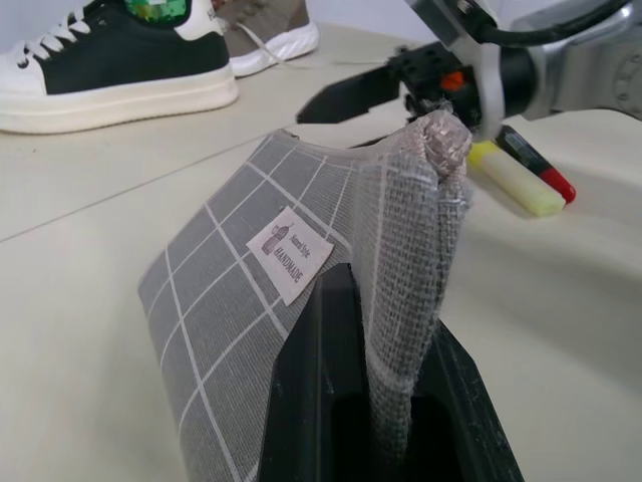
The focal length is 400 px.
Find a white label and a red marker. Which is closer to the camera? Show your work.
White label: pixel (288, 248), depth ≈ 13.4 cm
Red marker: pixel (509, 140), depth ≈ 36.9 cm
Comparison: 13.4 < 36.9
Closer to the camera: white label
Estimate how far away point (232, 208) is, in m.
0.18
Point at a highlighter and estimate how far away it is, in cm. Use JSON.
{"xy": [538, 198], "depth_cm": 30.0}
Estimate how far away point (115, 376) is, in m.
0.17
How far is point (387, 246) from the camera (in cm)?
6.2
